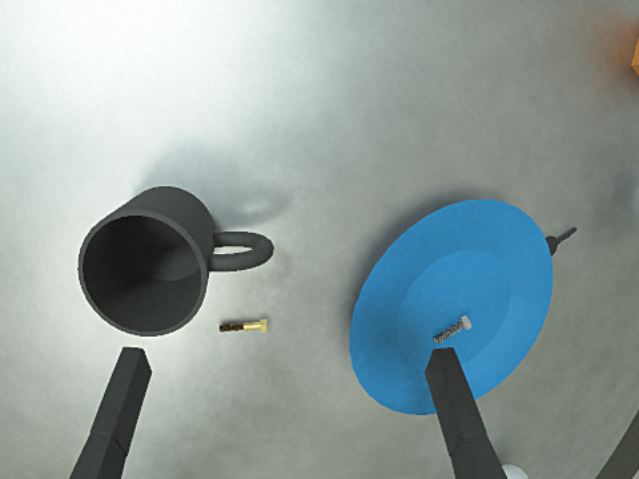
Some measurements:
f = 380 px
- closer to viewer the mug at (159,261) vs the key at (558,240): mug
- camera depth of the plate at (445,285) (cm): 30.1
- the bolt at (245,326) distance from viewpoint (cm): 27.3
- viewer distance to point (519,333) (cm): 32.8
